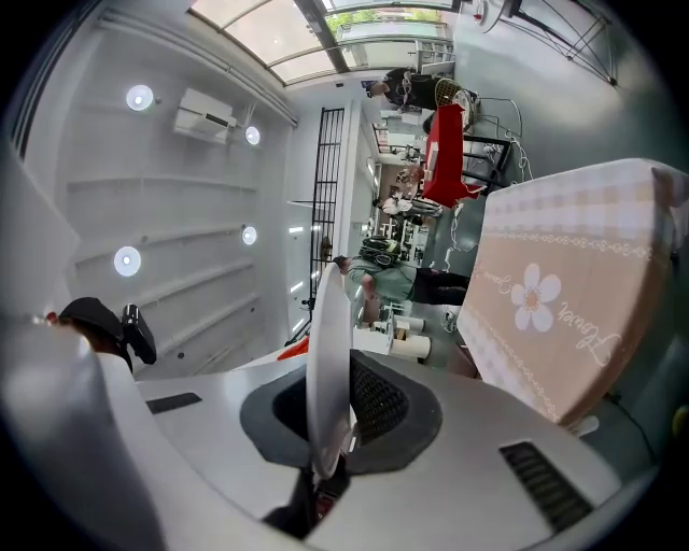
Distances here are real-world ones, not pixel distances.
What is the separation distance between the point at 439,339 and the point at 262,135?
26.132 ft

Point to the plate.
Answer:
[325,343]

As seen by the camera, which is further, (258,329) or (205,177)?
(258,329)

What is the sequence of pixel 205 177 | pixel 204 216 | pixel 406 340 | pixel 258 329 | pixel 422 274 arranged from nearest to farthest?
1. pixel 422 274
2. pixel 406 340
3. pixel 205 177
4. pixel 204 216
5. pixel 258 329

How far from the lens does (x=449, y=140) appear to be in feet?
3.158

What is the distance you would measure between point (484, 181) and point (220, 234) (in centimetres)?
643.9

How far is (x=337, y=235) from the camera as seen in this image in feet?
16.509

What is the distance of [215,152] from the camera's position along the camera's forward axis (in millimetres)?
3408

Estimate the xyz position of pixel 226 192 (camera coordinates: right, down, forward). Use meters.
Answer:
(-3.942, -2.594, 4.345)

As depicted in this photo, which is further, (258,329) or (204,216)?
(258,329)

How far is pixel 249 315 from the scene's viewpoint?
240.98 inches

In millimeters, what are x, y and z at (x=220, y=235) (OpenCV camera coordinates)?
(-4185, -1184, 4550)

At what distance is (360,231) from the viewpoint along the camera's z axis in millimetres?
6319

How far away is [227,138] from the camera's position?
136.99 inches

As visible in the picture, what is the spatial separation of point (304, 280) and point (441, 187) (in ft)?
26.049

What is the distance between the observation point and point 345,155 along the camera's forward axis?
424.2cm

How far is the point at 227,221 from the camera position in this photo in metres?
4.684

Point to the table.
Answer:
(571, 291)

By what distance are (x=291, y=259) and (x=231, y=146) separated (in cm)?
499.9
